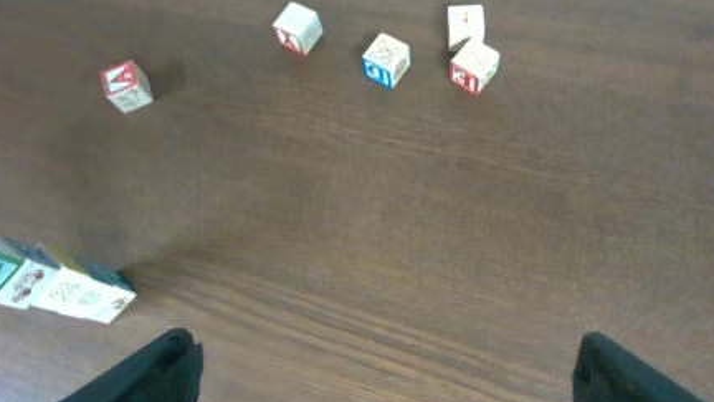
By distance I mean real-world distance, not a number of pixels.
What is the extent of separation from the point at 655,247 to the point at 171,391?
410 millimetres

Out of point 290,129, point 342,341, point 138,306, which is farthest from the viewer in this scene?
point 290,129

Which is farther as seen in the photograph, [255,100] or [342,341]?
[255,100]

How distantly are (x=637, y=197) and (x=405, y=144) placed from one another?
0.633 feet

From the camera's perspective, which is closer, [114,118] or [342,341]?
[342,341]

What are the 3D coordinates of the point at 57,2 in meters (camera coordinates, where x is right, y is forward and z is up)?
(-0.318, 0.568, 0.211)

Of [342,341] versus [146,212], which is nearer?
[342,341]

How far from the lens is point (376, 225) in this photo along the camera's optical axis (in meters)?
0.439

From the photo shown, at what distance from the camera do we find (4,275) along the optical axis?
0.323 metres

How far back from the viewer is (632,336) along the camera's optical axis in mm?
386

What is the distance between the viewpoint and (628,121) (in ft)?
1.454

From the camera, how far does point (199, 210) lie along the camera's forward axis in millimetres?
464

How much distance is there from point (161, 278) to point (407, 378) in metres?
0.211

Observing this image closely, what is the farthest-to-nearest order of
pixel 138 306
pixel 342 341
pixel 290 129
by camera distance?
1. pixel 290 129
2. pixel 138 306
3. pixel 342 341

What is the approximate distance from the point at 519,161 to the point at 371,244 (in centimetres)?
14.2

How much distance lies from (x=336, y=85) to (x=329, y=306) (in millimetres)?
200

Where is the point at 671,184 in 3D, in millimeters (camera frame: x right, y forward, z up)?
(255, 420, 13)

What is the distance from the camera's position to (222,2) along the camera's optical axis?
0.541 metres

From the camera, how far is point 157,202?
47.1 cm

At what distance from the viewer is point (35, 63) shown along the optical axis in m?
0.542

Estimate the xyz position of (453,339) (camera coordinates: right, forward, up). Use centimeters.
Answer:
(7.2, 40.2, -10.2)

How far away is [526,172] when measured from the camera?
439mm

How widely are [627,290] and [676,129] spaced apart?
0.148 meters
